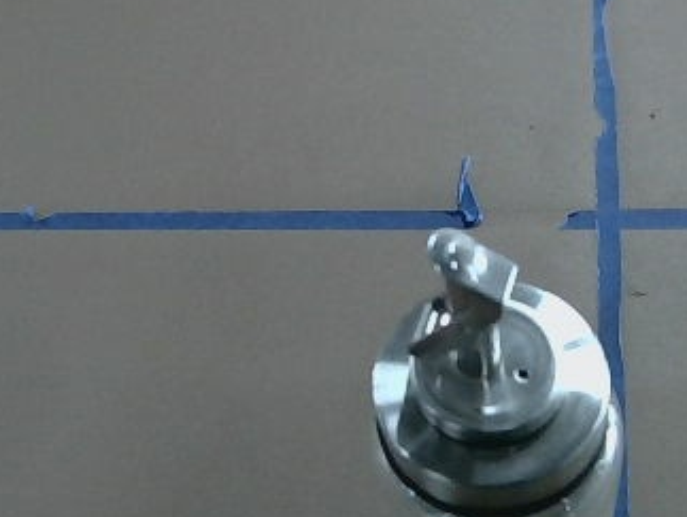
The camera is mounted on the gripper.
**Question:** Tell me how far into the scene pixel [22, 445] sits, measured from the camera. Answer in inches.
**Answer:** 16.0 in

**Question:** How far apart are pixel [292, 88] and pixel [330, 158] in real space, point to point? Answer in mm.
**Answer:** 50 mm

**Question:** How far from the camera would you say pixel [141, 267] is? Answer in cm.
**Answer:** 44.7 cm

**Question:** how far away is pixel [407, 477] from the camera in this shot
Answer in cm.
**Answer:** 21.0 cm

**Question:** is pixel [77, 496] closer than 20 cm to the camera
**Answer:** no

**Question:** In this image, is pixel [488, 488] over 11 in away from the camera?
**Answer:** no

